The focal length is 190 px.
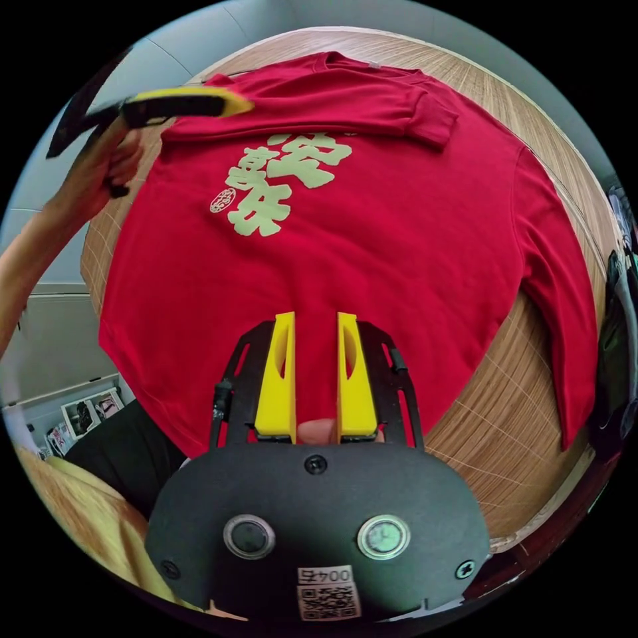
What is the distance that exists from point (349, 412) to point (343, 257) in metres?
0.124

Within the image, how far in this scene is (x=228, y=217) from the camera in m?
0.166

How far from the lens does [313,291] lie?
157 mm

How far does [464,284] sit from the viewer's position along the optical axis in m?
0.134

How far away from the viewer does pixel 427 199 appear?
13.4 centimetres

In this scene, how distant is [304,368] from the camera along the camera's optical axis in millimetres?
163

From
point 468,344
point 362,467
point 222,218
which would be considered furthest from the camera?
point 222,218

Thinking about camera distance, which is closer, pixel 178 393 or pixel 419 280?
pixel 419 280

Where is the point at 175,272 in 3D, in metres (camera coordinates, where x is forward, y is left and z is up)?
(0.186, 0.174, 0.061)

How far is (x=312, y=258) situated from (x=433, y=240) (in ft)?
0.359

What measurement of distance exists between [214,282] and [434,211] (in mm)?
227

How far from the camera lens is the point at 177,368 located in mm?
189

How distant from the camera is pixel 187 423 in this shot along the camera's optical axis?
190 mm

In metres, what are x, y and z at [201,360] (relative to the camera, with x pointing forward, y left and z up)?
(0.181, 0.128, -0.042)

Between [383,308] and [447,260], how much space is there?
0.075m

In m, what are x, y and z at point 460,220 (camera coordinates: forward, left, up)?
(0.129, -0.137, 0.097)

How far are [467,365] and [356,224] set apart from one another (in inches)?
6.27

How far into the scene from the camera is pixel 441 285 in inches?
5.45

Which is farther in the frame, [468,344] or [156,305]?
[156,305]

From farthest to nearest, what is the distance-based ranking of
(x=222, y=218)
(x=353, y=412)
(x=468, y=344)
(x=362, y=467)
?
1. (x=222, y=218)
2. (x=468, y=344)
3. (x=353, y=412)
4. (x=362, y=467)

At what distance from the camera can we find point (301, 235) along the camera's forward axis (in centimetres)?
15.4

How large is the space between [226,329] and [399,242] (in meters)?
0.181

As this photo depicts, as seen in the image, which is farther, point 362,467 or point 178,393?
point 178,393
